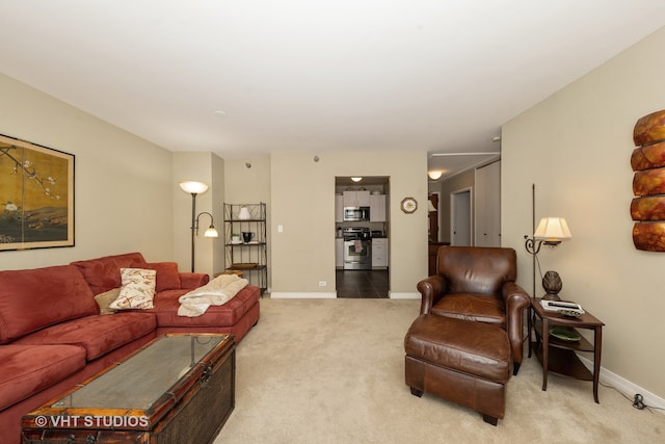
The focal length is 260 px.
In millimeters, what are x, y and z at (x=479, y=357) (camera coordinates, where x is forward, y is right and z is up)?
(1614, 929, -854)

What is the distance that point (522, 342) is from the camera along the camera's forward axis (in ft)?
6.80

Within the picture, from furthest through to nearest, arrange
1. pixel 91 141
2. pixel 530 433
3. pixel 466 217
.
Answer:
pixel 466 217
pixel 91 141
pixel 530 433

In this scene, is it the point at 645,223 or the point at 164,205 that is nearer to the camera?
the point at 645,223

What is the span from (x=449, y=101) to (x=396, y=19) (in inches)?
51.8

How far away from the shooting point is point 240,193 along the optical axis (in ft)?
15.7

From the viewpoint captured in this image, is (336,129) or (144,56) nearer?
(144,56)

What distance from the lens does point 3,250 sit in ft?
6.77

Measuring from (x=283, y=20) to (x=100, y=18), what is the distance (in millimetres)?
1080

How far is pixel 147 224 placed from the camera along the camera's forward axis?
368 cm

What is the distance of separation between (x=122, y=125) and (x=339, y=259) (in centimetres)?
525

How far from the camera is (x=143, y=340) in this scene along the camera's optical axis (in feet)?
7.43

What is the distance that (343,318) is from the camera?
344 centimetres

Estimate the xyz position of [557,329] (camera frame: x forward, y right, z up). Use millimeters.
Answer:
(2160, 1903, -905)

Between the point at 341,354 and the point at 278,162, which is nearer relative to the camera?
the point at 341,354

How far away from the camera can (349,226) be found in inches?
286

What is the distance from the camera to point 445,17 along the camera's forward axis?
1.53m

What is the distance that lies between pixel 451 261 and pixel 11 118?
4350mm

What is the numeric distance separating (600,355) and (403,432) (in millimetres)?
1469

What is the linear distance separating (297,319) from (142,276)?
1839 millimetres

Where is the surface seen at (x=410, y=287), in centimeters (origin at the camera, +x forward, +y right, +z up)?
(437, 134, -112)

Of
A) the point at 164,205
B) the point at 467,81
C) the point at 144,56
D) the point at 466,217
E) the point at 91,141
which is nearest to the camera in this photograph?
the point at 144,56

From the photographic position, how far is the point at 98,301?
2334 mm
